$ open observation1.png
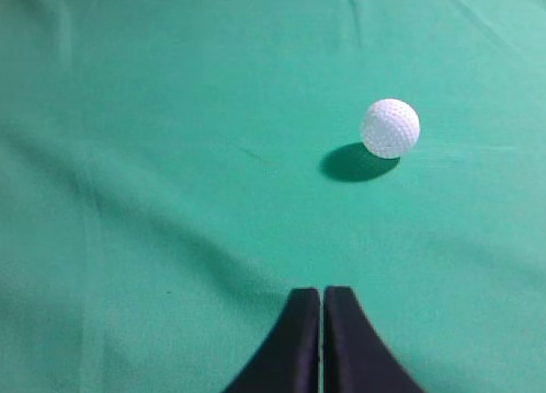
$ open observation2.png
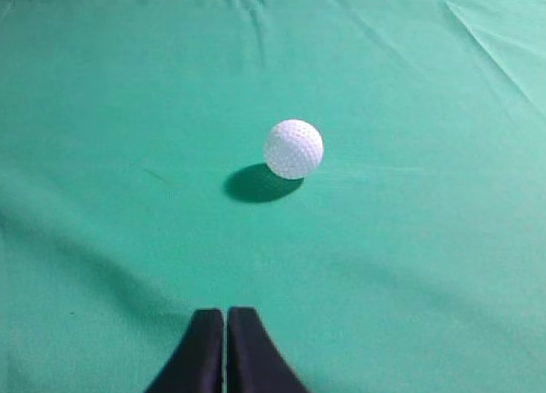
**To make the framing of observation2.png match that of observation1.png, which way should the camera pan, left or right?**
left

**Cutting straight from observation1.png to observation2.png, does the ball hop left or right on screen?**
left

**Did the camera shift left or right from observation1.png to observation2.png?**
right

